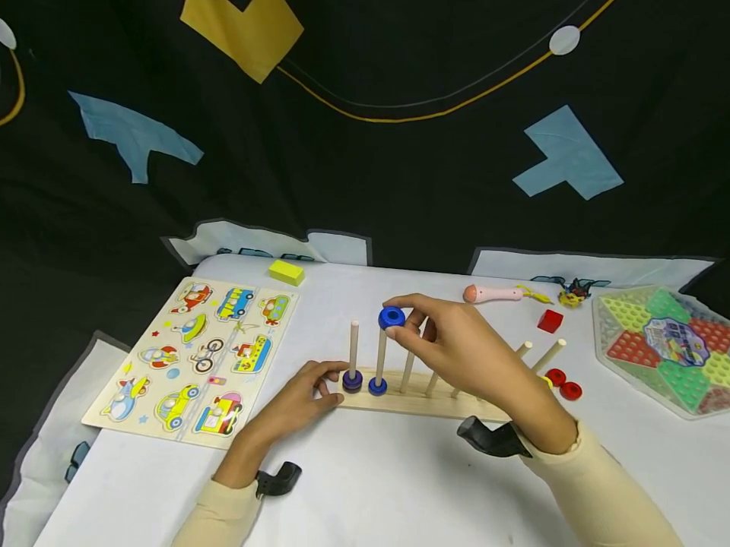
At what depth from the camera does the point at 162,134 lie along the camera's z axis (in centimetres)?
50.0

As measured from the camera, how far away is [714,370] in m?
0.576

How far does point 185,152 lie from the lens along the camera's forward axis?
522 mm

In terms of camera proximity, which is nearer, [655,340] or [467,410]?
[467,410]

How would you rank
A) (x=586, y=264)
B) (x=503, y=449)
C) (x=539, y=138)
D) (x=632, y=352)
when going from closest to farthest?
(x=503, y=449) < (x=539, y=138) < (x=632, y=352) < (x=586, y=264)

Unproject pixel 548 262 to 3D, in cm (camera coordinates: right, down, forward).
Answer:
(34.5, -2.3, 67.9)

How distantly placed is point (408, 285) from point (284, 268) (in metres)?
0.240

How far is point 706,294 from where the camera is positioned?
2.192ft

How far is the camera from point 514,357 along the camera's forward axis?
31.4cm

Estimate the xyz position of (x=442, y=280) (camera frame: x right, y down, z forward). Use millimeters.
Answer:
(152, 15, 721)

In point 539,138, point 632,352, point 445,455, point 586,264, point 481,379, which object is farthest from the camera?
point 586,264

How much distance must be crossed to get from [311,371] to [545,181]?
44.3cm

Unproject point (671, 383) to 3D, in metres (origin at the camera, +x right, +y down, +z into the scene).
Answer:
(0.489, 0.197, 0.569)

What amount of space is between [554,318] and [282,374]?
1.547ft

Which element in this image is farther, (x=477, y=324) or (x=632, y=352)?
(x=632, y=352)

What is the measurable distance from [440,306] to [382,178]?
0.906 feet

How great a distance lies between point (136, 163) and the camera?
1.594ft

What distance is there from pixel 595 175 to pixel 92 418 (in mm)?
785

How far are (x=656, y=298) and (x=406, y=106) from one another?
24.56 inches

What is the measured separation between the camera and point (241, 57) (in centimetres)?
41.9

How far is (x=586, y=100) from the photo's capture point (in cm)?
43.4

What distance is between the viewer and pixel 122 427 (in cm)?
52.7

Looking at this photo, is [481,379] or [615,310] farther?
[615,310]
